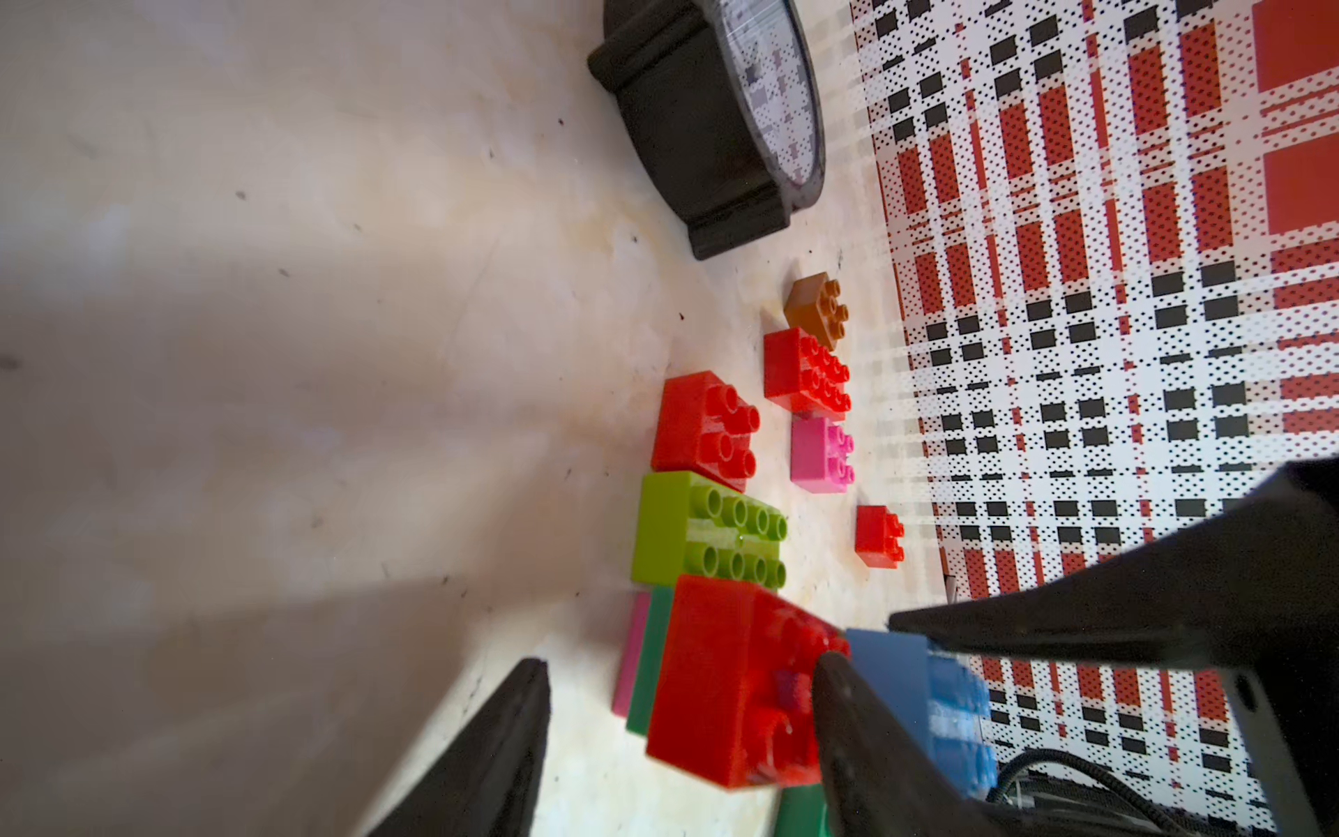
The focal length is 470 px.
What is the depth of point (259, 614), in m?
0.076
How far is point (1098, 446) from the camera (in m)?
0.527
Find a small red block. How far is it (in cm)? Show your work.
Location: (708, 423)
Edges: (701, 475), (718, 378)
Apparent span = √((718 − 701)² + (475 − 378)²) = 98 px
True span ≈ 3.1 cm
Distance from the camera = focal length × true span ÷ apparent span = 470 × 3.1 ÷ 98 = 14.9 cm
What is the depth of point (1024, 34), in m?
0.483
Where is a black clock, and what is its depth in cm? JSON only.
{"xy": [704, 68], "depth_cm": 14.8}
